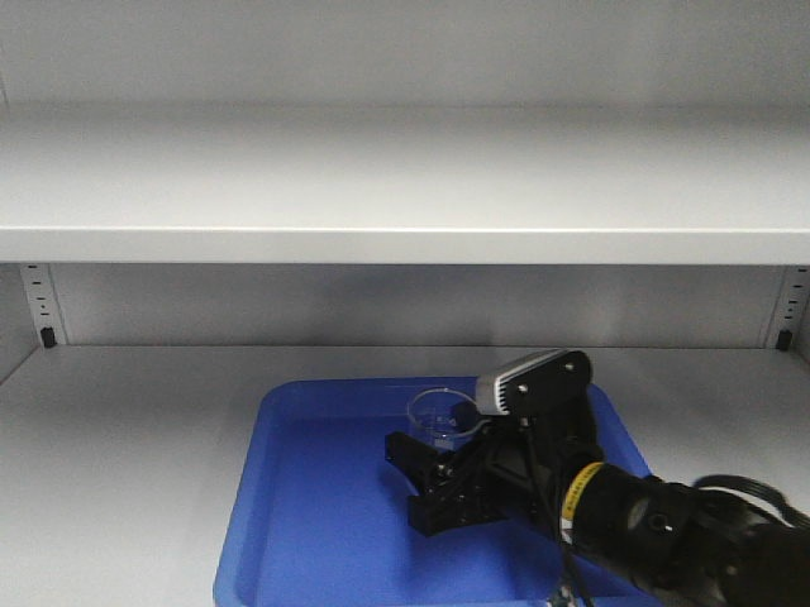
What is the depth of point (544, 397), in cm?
38.2
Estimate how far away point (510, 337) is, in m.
0.752
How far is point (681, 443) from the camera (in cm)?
58.8
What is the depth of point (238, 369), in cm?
69.7
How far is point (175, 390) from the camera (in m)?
0.663
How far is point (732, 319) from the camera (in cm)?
73.9
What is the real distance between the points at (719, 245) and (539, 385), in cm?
12.9
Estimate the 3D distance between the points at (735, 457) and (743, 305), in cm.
23.0
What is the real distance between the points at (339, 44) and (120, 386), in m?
0.425
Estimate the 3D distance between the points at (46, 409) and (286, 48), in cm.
43.5
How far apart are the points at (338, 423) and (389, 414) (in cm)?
5.0
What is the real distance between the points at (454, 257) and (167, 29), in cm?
45.9
